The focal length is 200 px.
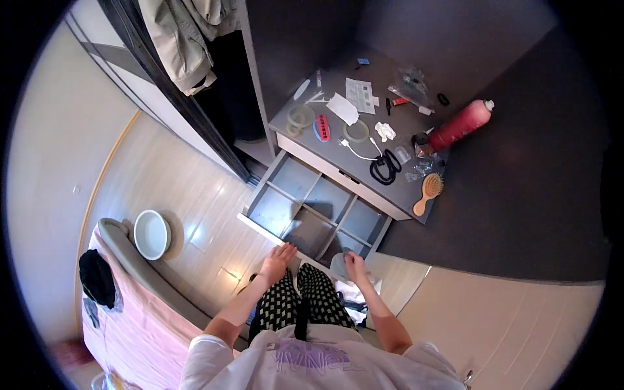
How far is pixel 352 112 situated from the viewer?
491 millimetres

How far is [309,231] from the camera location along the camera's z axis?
71.1 cm

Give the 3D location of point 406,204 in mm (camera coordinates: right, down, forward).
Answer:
(240, 23, 477)

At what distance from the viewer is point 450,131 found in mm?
414

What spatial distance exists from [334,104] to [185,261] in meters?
1.526

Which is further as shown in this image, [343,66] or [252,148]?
[252,148]

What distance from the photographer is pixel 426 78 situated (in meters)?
0.538

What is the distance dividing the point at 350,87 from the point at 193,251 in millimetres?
1499

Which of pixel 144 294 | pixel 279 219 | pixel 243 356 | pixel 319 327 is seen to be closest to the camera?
pixel 243 356

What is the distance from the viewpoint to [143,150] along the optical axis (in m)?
1.289

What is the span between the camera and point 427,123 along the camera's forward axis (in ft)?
1.727

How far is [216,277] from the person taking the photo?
4.232 ft

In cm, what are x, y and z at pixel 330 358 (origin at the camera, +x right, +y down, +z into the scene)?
(2.8, 26.2, 24.5)

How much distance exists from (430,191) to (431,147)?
12.7cm

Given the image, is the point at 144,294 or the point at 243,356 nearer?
the point at 243,356

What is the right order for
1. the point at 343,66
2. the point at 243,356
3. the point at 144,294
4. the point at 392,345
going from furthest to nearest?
the point at 144,294, the point at 343,66, the point at 392,345, the point at 243,356

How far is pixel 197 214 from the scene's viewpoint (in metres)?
1.333

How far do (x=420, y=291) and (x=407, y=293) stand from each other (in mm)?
164

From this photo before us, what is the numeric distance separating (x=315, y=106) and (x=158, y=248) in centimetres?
152.5

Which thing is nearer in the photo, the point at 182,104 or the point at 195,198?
the point at 182,104

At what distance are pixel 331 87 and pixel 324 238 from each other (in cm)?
50.8

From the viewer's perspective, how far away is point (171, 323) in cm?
86.3

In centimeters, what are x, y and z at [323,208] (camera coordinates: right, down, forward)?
(3.8, 4.7, 72.6)
